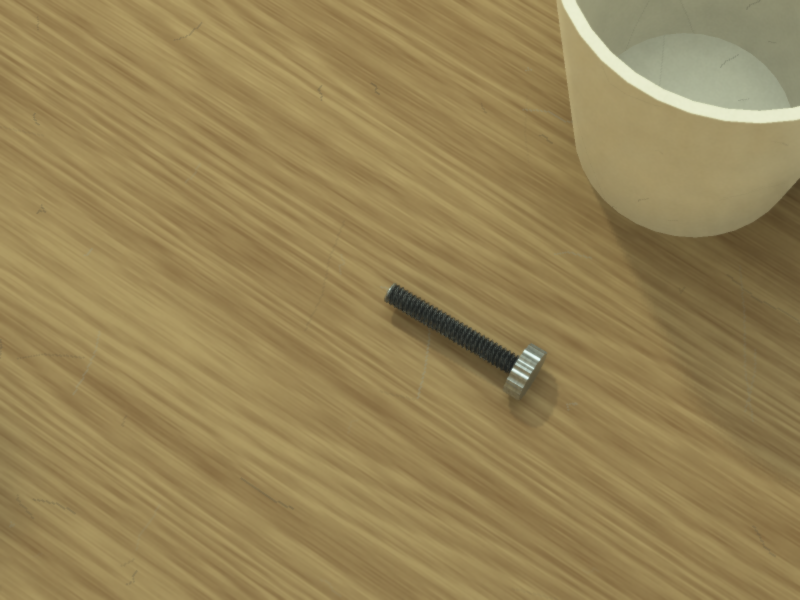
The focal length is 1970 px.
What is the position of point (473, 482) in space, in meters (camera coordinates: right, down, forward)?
(0.019, 0.047, 0.503)

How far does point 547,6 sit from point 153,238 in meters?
0.128

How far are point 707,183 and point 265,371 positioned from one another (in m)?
0.124

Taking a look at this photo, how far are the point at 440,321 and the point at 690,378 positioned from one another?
67 mm

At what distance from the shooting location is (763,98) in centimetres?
53.6

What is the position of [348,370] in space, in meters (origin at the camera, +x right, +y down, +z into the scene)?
(-0.013, 0.018, 0.514)

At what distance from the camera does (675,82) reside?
21.19 inches

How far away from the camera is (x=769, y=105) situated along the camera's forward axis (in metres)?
0.536

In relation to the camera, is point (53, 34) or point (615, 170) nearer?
point (615, 170)

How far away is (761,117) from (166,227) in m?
0.173

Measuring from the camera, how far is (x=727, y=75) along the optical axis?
1.768 ft

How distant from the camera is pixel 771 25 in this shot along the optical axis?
0.527 m

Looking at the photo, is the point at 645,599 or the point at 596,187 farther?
the point at 596,187

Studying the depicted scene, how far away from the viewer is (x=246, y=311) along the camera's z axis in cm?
51.9

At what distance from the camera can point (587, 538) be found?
1.633 feet

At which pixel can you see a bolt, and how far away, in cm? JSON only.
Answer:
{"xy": [473, 341], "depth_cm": 50.7}

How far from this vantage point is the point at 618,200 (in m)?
0.519
